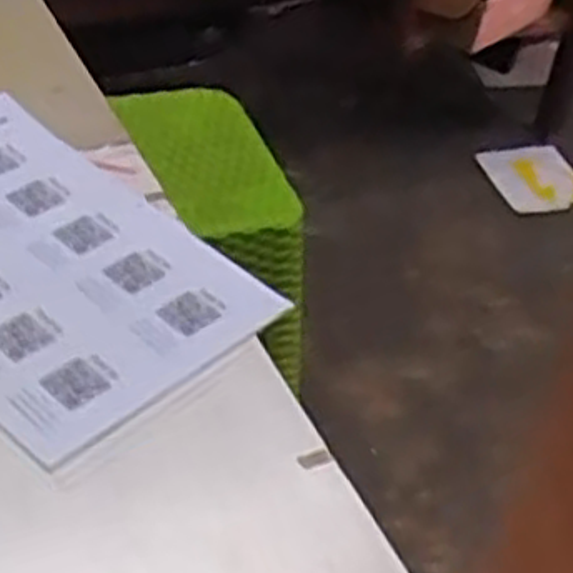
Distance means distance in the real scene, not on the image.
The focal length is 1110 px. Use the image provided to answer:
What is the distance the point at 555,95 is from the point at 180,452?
1.85m

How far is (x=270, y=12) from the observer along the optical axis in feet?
8.13

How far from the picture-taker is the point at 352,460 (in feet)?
5.24

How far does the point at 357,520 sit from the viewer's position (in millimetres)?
642

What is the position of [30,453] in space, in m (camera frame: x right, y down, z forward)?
(-0.153, 0.100, 0.660)

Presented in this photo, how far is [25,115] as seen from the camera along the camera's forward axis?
2.969 ft

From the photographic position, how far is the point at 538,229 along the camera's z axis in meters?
2.13

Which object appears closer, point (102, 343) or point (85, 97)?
point (102, 343)

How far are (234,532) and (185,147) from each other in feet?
2.34

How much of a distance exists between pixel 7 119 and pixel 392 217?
4.292 feet

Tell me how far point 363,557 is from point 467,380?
1.09 meters

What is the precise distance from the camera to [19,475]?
65.8 cm

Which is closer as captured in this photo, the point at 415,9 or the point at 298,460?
the point at 298,460

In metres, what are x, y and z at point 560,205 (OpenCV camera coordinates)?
(0.543, -0.161, 2.226)

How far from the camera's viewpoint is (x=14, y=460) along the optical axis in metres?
0.67

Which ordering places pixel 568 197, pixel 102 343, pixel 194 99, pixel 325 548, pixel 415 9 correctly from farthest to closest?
pixel 568 197 > pixel 415 9 > pixel 194 99 > pixel 102 343 > pixel 325 548

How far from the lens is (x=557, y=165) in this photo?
2.22m

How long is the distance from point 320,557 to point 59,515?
15.2 centimetres

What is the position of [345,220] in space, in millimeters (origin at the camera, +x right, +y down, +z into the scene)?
(110, -123, 2077)

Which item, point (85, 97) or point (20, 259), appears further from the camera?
point (85, 97)

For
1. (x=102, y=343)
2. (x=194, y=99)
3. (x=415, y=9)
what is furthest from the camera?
(x=415, y=9)

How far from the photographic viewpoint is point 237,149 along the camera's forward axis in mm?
1301

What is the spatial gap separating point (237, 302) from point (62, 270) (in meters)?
0.13
